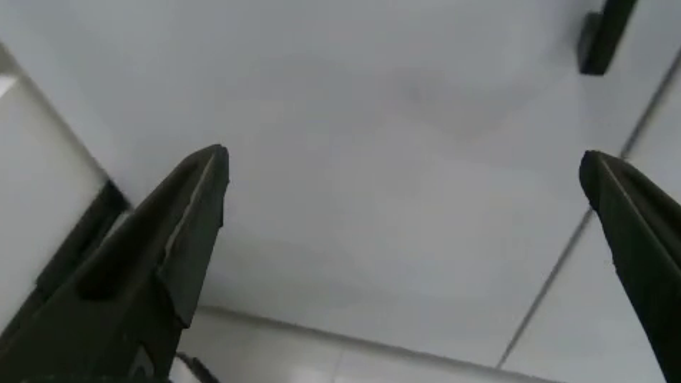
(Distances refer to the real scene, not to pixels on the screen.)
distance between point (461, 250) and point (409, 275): 7.2 cm.
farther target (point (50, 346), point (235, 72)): Point (235, 72).
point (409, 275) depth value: 41.9 cm.
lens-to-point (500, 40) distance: 21.2 cm.
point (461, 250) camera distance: 36.1 cm.
